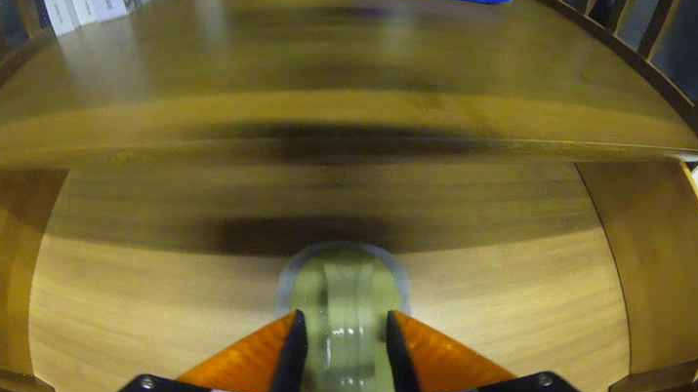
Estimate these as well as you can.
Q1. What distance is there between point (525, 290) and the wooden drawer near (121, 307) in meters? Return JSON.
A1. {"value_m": 0.272}

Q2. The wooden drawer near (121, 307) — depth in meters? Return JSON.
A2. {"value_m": 0.161}

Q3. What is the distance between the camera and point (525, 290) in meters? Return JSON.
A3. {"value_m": 0.186}

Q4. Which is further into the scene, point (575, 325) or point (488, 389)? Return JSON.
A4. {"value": "point (575, 325)"}

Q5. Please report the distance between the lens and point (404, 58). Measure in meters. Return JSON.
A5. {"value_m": 0.134}

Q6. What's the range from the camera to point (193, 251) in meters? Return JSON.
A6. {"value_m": 0.189}

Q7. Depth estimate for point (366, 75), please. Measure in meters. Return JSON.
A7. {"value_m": 0.123}

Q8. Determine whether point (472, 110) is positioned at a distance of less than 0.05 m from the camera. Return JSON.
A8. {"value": false}

